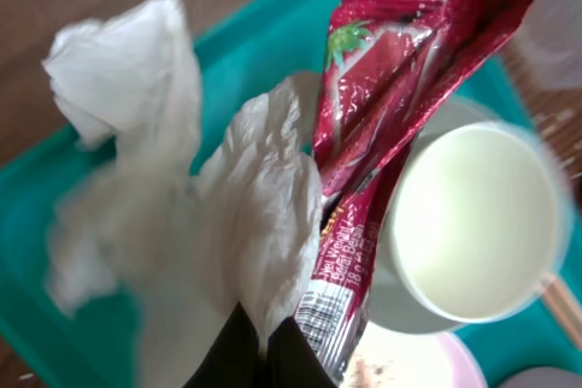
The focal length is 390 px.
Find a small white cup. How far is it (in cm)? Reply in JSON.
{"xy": [476, 225], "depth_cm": 15.5}
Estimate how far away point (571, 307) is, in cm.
27.2
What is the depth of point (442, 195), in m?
0.15
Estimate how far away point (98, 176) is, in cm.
20.1
